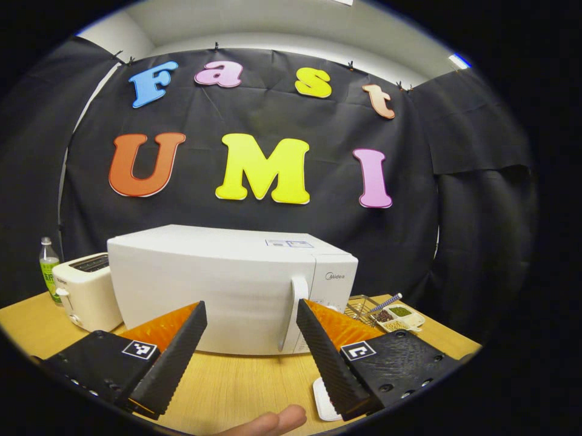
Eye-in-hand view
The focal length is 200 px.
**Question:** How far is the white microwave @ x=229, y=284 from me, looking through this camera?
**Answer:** 231mm

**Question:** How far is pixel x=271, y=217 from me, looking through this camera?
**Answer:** 643mm

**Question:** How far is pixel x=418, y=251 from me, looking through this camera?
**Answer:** 750mm

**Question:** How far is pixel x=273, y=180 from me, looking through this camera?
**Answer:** 649mm

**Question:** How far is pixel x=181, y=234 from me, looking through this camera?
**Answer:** 333mm

